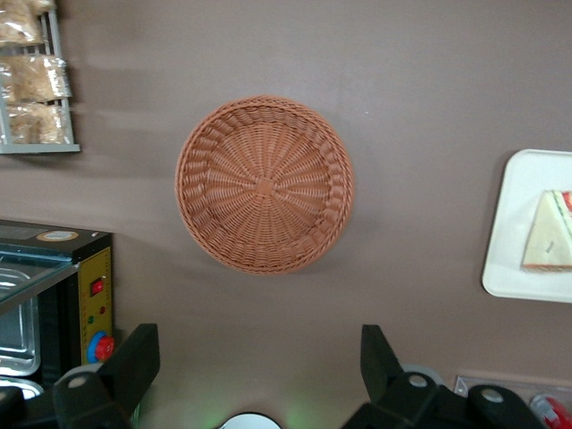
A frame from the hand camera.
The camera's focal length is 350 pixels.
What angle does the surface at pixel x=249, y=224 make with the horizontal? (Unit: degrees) 1 deg
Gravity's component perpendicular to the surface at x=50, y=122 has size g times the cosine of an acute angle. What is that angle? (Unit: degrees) 12 deg
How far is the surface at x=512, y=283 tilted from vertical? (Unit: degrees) 89 deg
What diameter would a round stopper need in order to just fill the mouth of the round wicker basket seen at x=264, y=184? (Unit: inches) 10.9 inches
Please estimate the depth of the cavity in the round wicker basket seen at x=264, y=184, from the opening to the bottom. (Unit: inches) 1.8 inches
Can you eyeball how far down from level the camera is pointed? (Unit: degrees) 77 deg
